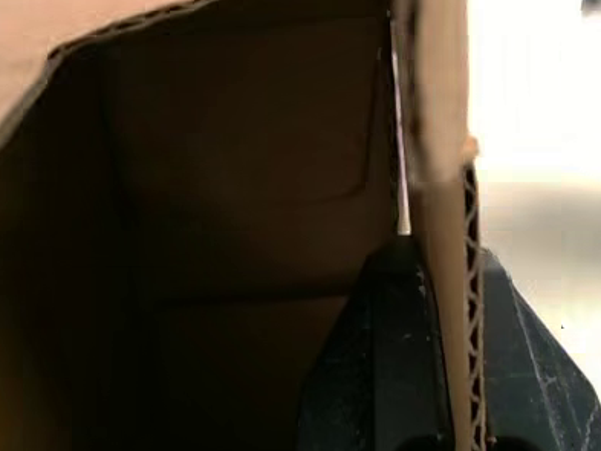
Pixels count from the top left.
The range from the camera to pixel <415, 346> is 65mm.
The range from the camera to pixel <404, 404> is 60mm.
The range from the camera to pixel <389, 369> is 63mm.
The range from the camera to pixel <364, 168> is 120mm.
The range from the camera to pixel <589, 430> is 59mm.
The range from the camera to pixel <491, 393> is 61mm.
